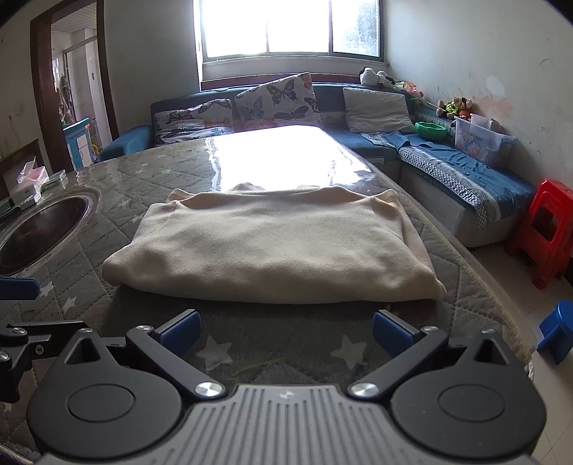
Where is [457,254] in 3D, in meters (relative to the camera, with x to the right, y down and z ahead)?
(0.176, 0.007, 0.235)

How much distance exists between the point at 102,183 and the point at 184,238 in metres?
0.37

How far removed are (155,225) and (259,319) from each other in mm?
147

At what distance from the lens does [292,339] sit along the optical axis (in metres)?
0.17

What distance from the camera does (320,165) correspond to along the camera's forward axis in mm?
421

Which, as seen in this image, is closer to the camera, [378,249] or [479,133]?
[378,249]

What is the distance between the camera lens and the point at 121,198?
36.8 centimetres

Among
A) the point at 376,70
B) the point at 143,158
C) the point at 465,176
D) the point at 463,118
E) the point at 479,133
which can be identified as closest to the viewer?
the point at 143,158

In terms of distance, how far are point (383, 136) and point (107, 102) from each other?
7.565ft

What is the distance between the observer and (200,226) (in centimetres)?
23.8

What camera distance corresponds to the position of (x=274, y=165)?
1.390 feet

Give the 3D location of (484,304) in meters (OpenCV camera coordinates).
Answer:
(0.173, 0.050, 0.183)

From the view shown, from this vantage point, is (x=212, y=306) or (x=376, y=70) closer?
(x=212, y=306)

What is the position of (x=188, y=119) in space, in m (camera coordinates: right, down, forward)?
(-0.726, -0.949, 1.713)

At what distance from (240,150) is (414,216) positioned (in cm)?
36.6

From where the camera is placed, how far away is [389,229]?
0.787ft

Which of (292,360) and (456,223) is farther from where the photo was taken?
(456,223)

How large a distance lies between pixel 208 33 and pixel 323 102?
1.56 m

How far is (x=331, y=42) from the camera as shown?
2.32 m

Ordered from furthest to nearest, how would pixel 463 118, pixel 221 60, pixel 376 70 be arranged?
1. pixel 376 70
2. pixel 221 60
3. pixel 463 118

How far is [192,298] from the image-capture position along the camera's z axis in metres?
0.20

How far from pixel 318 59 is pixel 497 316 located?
3.00 m

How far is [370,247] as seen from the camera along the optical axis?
0.21m
